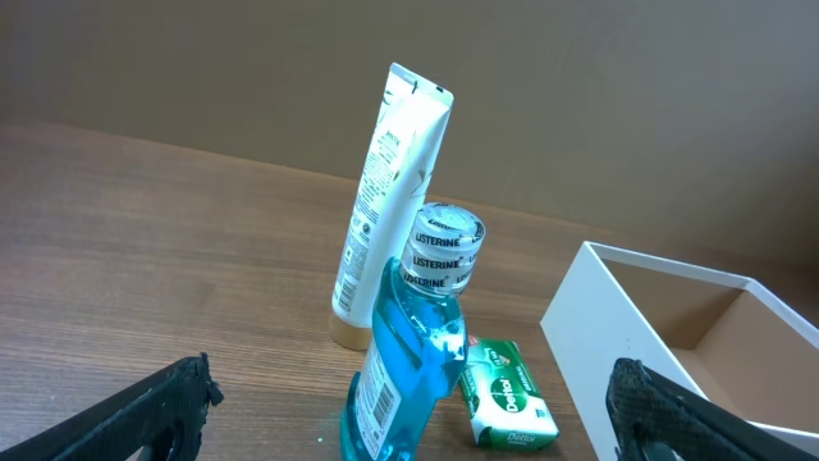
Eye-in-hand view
Sweeping your gaze up the frame from its lower edge, which would you notice first, the blue bottle @ 416,352 or the tube? The blue bottle.
Reading the image line by line, starting at the top like a page of text, which of the blue bottle @ 416,352 or the tube comes later? The blue bottle.
If you read the photo like a line of Hebrew text, does the box @ 681,315 come after or before the middle? Before.
